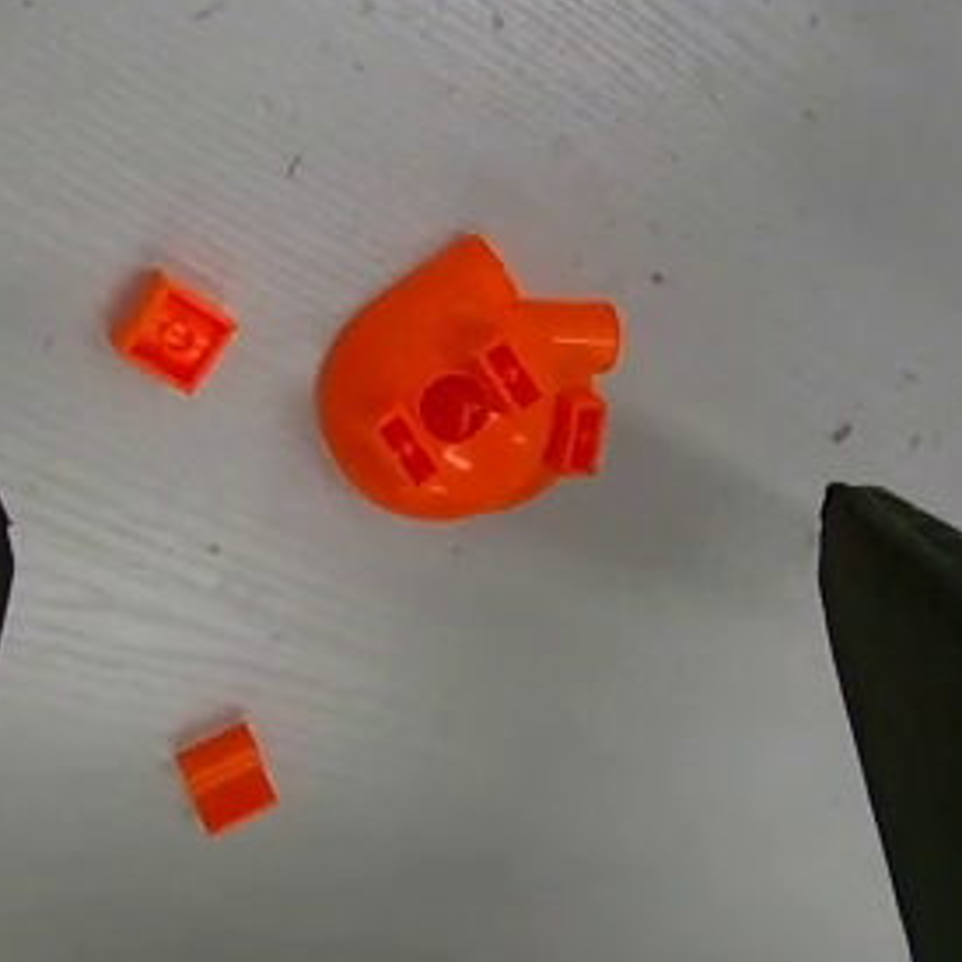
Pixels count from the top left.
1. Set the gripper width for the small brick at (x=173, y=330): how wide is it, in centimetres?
1.8 centimetres wide.
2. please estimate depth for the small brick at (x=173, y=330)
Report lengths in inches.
9.6 inches from the camera.
